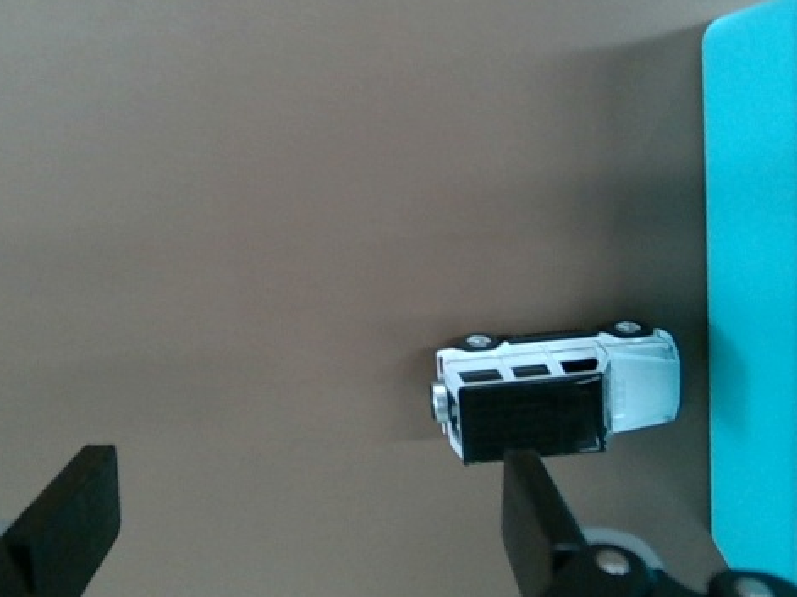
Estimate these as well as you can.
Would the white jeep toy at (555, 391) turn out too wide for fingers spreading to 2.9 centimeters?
yes
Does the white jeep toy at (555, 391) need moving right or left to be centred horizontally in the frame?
left
